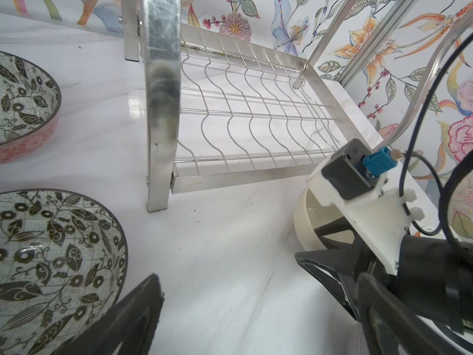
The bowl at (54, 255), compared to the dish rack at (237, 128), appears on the left side in the image.
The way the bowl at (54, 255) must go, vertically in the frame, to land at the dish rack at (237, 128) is up.
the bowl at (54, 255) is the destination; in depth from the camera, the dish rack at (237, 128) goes closer
